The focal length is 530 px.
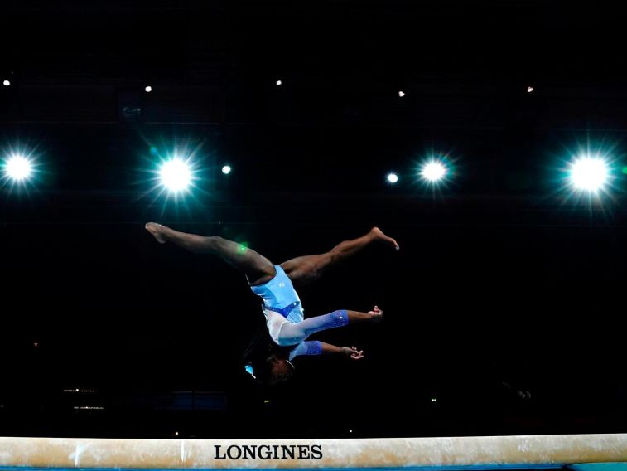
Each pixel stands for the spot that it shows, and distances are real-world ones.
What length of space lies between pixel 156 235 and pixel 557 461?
3.17 metres

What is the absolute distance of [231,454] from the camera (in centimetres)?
329

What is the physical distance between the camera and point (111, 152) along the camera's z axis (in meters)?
7.44

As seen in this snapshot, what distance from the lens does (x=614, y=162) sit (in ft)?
27.5

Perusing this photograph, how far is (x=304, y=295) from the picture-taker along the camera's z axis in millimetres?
9562

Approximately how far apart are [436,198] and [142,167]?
15.0ft

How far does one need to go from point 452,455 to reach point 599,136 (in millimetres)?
6701

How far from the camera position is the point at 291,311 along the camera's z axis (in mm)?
4745

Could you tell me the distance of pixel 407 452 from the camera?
3474mm

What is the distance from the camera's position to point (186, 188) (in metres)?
8.05

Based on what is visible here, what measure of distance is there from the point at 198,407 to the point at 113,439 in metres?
9.23

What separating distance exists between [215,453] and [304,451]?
0.56 metres

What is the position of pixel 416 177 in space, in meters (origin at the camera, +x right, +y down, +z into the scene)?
(1.55, -0.88, 8.41)

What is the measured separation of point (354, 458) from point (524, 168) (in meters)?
6.24

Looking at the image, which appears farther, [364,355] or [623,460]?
[364,355]

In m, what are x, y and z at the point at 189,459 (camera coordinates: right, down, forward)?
(-0.77, 1.39, 3.23)

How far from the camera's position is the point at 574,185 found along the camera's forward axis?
8.74 metres

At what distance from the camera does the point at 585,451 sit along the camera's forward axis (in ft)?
11.7

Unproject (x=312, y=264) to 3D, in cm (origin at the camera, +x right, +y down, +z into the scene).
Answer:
(-2, 27, 497)
